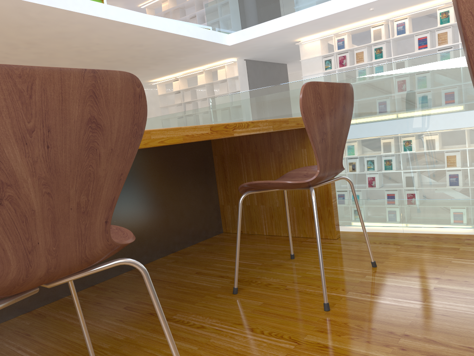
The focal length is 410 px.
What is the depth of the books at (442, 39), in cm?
687.0
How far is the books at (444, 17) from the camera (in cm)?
680.2
